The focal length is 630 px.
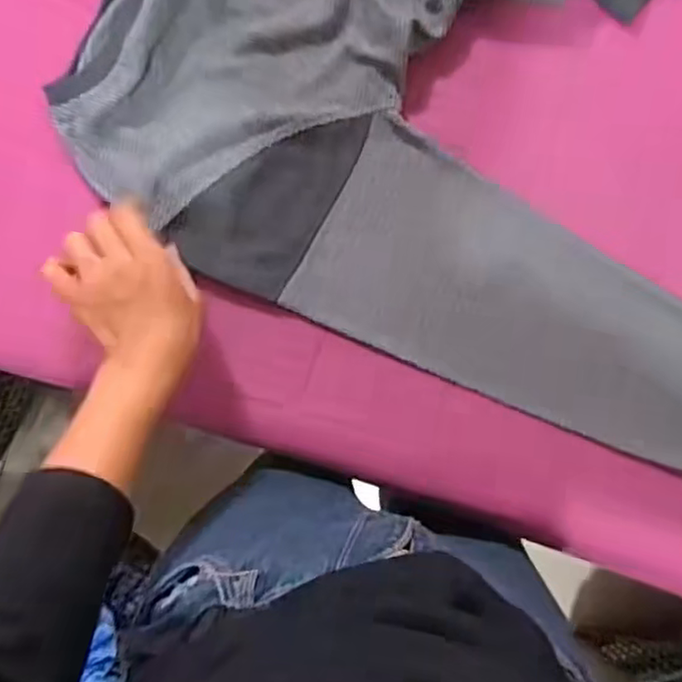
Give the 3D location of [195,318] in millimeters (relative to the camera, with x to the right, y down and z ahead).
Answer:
(-107, -21, 502)

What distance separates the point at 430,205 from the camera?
22.10 inches

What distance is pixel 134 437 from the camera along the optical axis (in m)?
0.456

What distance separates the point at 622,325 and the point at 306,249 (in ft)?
1.012

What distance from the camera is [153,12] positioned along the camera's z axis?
53.3cm

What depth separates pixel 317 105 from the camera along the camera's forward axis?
555mm

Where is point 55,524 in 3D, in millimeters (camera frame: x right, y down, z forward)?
(-170, 108, 425)

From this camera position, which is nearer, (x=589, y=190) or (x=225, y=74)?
(x=225, y=74)

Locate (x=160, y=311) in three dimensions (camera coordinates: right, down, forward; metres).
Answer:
(-0.126, -0.025, 0.475)

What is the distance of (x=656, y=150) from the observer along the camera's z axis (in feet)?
2.164

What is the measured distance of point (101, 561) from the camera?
440 mm

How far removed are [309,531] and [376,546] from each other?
58 millimetres

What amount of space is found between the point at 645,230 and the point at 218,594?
583 millimetres

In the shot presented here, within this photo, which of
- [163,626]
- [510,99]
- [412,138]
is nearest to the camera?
[163,626]

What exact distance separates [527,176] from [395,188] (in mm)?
259

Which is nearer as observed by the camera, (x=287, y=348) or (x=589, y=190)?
(x=287, y=348)

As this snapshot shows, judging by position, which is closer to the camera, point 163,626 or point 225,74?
point 163,626

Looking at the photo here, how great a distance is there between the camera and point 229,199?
56.8 cm

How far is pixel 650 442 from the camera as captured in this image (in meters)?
0.590

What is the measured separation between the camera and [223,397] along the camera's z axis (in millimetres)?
585

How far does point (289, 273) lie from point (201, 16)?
0.236 meters

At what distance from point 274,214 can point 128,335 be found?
0.576 feet

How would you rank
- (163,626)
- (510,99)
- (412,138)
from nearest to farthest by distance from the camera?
(163,626)
(412,138)
(510,99)
